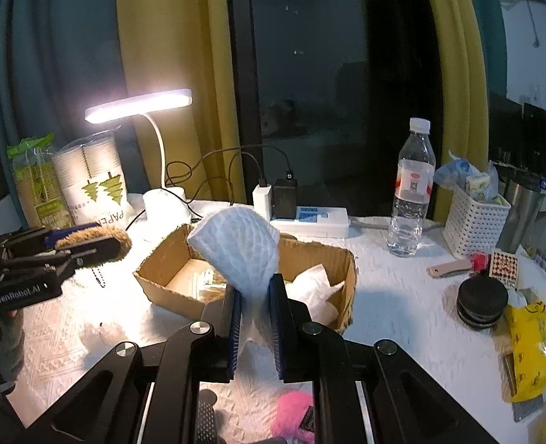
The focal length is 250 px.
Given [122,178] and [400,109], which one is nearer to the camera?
[122,178]

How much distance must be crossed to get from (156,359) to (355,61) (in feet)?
3.08

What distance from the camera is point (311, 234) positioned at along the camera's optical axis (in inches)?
17.59

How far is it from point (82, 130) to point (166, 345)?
746 mm

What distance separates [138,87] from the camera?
473 mm

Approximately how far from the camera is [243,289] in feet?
0.34

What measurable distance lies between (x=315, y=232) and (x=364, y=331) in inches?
8.42

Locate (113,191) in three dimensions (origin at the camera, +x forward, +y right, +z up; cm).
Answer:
(42.0, -32.2, 6.1)

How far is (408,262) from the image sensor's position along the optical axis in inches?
14.40

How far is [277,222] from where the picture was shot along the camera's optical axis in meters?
0.45

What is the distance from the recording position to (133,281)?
347mm

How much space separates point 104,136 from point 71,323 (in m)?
0.35

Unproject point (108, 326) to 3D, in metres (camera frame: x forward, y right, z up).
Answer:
(0.220, -0.189, -0.125)

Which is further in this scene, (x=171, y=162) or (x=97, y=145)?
(x=171, y=162)

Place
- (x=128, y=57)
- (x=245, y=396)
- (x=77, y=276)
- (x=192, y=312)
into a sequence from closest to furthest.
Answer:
(x=245, y=396), (x=192, y=312), (x=77, y=276), (x=128, y=57)

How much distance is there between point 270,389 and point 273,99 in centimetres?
79.8

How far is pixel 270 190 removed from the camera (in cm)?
44.0

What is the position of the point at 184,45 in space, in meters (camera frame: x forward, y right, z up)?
(0.458, -0.210, 0.433)

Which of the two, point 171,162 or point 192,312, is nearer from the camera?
point 192,312

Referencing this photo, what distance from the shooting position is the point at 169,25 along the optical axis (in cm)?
40.1

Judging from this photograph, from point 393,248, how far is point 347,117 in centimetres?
58.2

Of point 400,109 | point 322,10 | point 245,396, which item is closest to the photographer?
point 245,396

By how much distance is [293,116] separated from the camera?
0.79 metres
